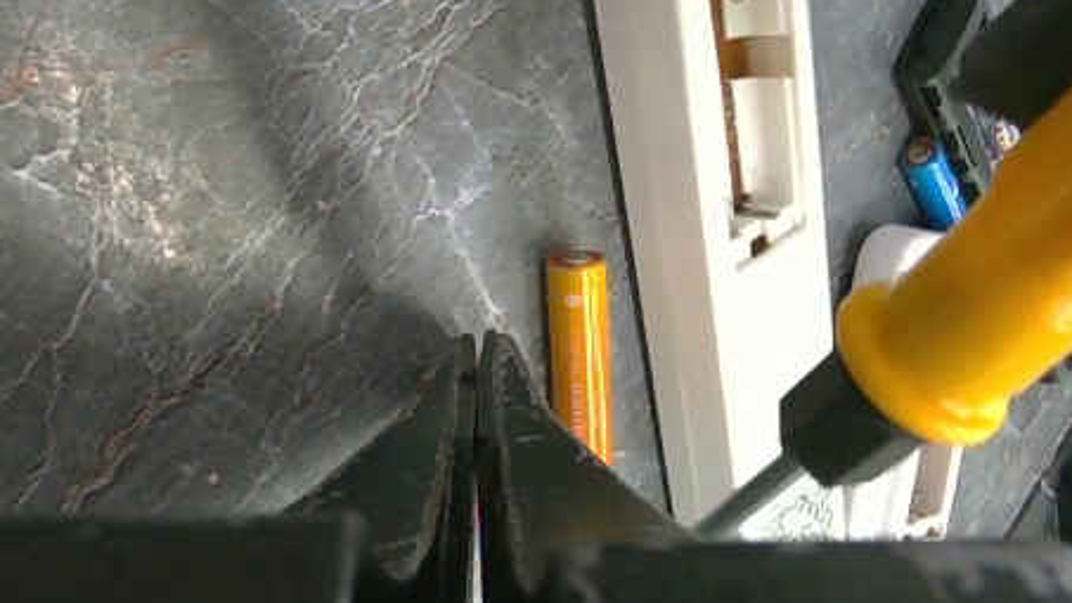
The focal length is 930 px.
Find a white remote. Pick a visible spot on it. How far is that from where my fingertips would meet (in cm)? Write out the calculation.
Where the fingertips would meet: at (473, 362), depth ≈ 14.9 cm
White remote: at (711, 145), depth ≈ 15.3 cm
Forward = object depth - fingertip depth = 15.3 - 14.9 = 0.4 cm
Right of the fingertips ≈ 3.9 cm
Down from the fingertips ≈ -3.5 cm
Distance = √(forward² + right² + down²) = √(0.4² + 3.9² + (-3.5)²) = 5.3 cm
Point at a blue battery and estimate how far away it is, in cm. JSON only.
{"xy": [931, 176], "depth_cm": 23.4}
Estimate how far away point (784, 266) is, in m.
0.172
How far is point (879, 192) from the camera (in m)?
0.235
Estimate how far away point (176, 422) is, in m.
0.123
